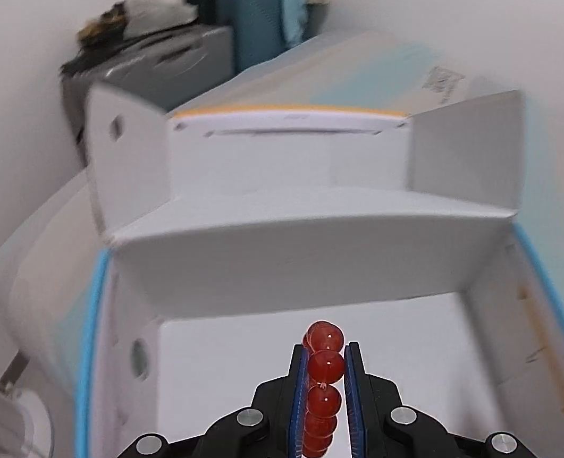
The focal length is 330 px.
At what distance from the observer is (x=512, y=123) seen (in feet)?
0.777

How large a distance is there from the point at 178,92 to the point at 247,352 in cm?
71.7

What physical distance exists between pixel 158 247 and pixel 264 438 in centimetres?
18.5

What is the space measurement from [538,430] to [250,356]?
276mm

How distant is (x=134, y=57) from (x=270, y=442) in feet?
2.625

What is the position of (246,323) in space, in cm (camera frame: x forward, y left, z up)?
(30.2, 3.5, -8.9)

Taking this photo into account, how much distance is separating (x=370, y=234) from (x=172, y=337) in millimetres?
206

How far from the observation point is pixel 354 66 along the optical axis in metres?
0.887

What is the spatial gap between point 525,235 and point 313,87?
663mm

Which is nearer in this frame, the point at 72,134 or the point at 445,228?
the point at 445,228

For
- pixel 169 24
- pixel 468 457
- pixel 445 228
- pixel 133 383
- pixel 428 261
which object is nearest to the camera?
pixel 468 457

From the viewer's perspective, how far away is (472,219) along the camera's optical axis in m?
0.238

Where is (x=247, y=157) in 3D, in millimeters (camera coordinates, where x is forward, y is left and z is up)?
(436, 48, 97)

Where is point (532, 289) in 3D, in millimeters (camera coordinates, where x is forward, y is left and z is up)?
(208, -205, -43)

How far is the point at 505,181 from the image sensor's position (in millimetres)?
251

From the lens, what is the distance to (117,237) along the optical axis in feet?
0.715

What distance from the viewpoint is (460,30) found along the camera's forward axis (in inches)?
35.55

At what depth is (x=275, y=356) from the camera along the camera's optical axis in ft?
0.916

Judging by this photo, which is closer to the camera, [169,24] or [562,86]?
[169,24]

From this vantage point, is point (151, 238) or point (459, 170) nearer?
point (151, 238)

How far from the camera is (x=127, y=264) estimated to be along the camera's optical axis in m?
0.232

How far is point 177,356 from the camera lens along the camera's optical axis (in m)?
0.279

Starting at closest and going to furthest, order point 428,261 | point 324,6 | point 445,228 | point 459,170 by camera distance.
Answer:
1. point 445,228
2. point 428,261
3. point 459,170
4. point 324,6
